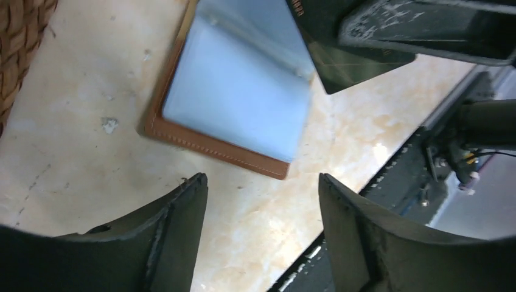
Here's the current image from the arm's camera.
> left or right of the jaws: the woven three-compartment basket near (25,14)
left
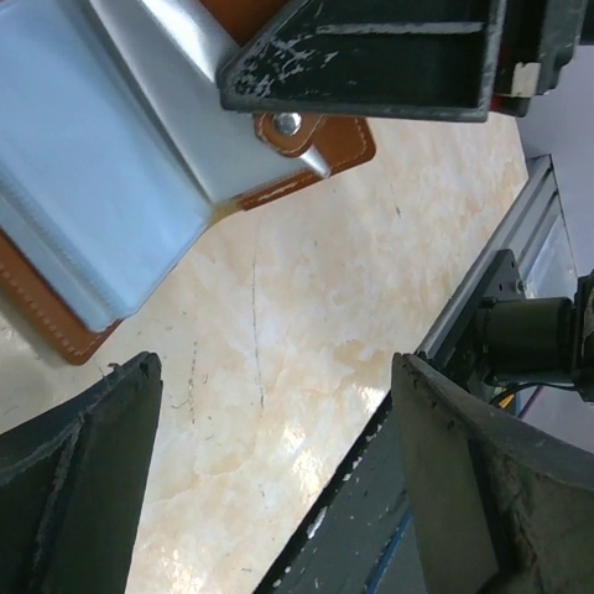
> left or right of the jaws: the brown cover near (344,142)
right
